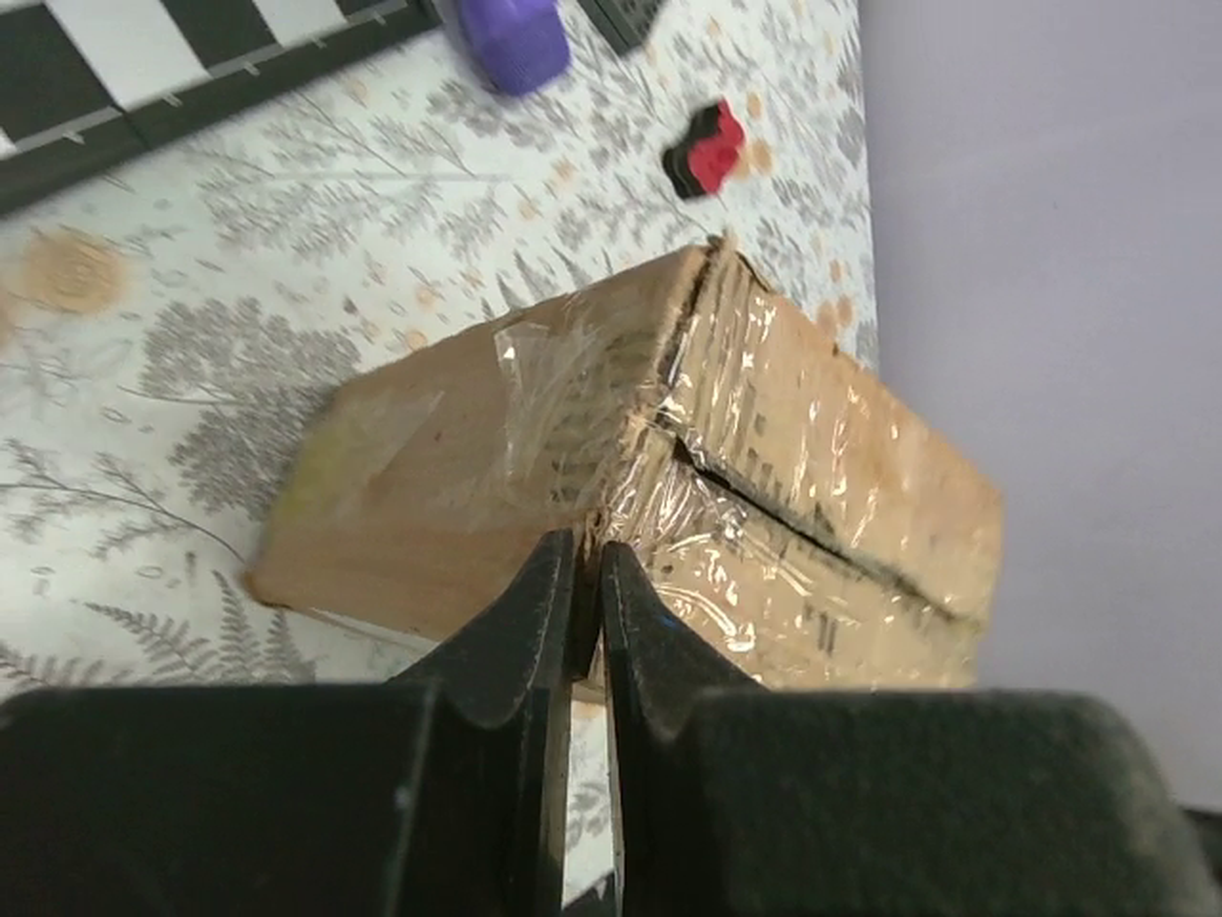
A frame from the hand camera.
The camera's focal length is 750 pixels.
[request] Check this for me: is the red-and-black bone wider than 4 in? True or false?
[reply] false
[request] Say whether the red-and-black bone appears up or down from the box near (663, 409) in the image.
[reply] up
[request] Seen from the camera, does the red-and-black bone appear closer or farther than the box near (663, 409)?
[reply] farther
